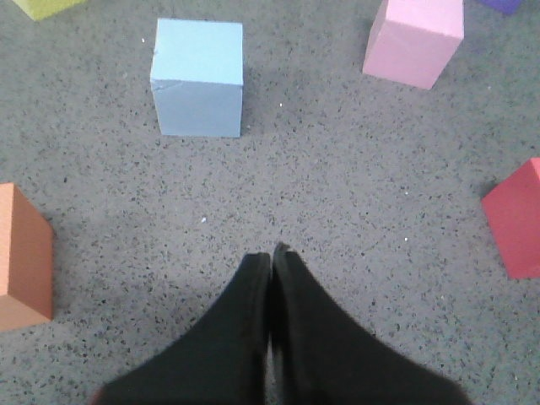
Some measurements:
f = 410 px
Out of the surface at column 369, row 262 and the surface at column 290, row 392, which one is the farther away?
Options: the surface at column 369, row 262 | the surface at column 290, row 392
the surface at column 369, row 262
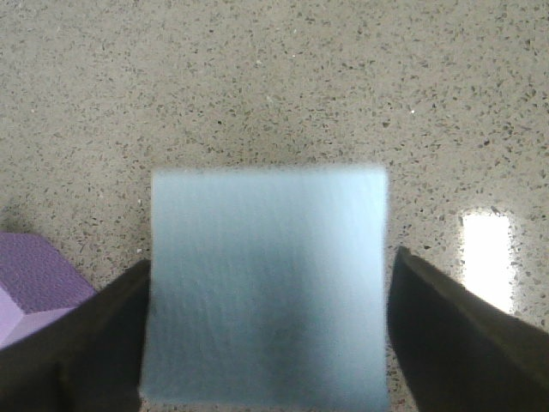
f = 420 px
Out of the surface at column 419, row 344 and the surface at column 425, row 177, which one is the farther away?
Options: the surface at column 419, row 344 | the surface at column 425, row 177
the surface at column 425, row 177
